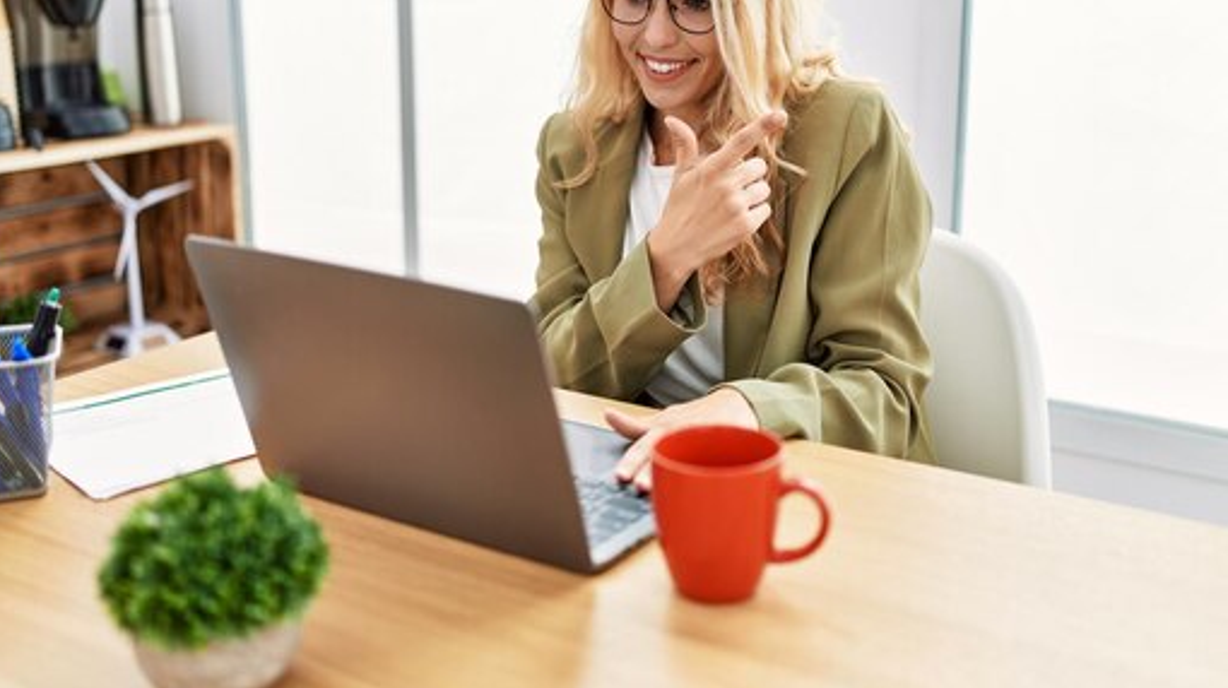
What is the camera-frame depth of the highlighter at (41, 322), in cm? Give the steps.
Edge pixels: (58, 287), (33, 358)
Real span across the view ≈ 6.1 cm
Span in the image = √((58 − 33)² + (358 − 287)²) = 75 px
Focal length ≈ 1390 px
Depth = focal length × real span ÷ span in the image = 1390 × 6.1 ÷ 75 = 113.1 cm
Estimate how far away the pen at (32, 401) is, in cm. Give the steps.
Edge pixels: (25, 342), (38, 484)
Real span across the view ≈ 11.5 cm
Span in the image = √((38 − 25)² + (484 − 342)²) = 143 px
Depth = focal length × real span ÷ span in the image = 1390 × 11.5 ÷ 143 = 111.8 cm
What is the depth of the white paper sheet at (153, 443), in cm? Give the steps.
Edge pixels: (50, 460), (246, 419)
Real span across the view ≈ 18.1 cm
Span in the image = √((246 − 50)² + (460 − 419)²) = 200 px
Depth = focal length × real span ÷ span in the image = 1390 × 18.1 ÷ 200 = 125.8 cm
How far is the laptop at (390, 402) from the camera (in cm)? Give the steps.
Edge pixels: (186, 242), (653, 534)
Real span across the view ≈ 38.1 cm
Span in the image = √((653 − 186)² + (534 − 242)²) = 551 px
Depth = focal length × real span ÷ span in the image = 1390 × 38.1 ÷ 551 = 96.1 cm
